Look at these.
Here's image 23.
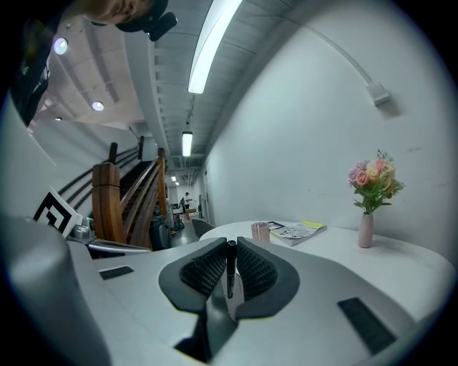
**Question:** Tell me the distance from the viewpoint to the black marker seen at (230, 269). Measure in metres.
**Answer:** 0.109 metres

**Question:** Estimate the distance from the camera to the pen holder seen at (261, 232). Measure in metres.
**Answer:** 0.464 metres

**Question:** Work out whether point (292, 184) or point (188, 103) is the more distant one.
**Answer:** point (188, 103)

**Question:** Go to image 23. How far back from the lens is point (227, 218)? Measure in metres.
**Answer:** 2.079 metres

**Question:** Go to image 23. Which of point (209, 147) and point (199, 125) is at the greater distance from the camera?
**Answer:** point (209, 147)

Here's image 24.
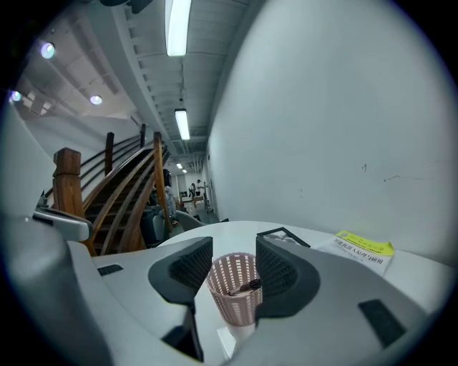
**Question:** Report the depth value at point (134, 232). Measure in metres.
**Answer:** 1.150 metres

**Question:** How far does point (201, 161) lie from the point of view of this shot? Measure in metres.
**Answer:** 4.202 metres

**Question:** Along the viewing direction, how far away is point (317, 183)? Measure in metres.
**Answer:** 0.344 metres

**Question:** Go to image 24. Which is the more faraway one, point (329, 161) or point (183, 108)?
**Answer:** point (183, 108)

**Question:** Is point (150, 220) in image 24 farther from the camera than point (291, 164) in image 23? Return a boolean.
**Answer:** true

